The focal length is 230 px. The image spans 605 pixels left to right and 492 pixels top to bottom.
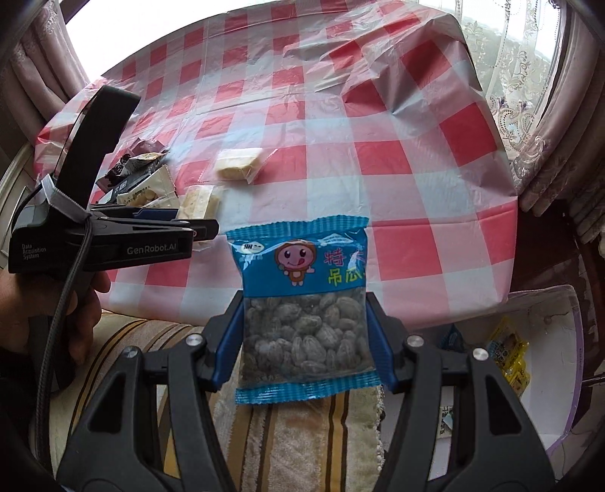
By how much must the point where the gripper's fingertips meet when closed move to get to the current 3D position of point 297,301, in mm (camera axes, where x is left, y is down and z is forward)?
(5, -6, -23)

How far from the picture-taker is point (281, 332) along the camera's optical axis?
10.1 centimetres

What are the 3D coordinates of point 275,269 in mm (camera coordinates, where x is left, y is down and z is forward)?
(15, 16, 110)

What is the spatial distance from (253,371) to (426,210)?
0.193m

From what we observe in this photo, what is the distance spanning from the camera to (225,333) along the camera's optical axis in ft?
0.266

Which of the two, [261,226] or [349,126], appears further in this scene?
[349,126]

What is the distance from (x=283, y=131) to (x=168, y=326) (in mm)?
253

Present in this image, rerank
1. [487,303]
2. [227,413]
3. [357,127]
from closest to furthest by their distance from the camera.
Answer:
[227,413], [487,303], [357,127]

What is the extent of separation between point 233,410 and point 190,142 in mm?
336

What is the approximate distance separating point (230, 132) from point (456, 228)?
30.3 centimetres

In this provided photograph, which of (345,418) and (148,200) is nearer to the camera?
(345,418)

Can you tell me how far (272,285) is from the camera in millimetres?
108

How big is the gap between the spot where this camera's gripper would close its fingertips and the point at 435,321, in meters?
0.108

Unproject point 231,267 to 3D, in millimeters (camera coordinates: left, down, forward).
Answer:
(65, 27, 193)

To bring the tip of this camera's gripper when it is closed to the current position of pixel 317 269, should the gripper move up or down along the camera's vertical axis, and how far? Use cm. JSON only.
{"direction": "up", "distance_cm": 2.0}

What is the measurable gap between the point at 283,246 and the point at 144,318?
173 mm

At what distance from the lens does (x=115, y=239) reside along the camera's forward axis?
0.088m

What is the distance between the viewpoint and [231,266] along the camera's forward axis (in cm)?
19.4

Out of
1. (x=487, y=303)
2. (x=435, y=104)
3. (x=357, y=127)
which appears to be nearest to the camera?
(x=487, y=303)

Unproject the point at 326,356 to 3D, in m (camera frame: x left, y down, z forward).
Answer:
(-0.009, 0.055, 0.096)

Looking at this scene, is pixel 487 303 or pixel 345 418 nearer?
pixel 345 418

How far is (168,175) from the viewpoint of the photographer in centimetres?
22.9

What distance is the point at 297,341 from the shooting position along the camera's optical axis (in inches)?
3.90

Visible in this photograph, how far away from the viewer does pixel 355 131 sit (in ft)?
0.855

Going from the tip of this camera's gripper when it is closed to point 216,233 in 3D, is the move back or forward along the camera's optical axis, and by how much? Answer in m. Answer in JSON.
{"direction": "forward", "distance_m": 0.072}

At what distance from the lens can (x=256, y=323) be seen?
0.334 feet

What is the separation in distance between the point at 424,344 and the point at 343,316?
0.138 ft
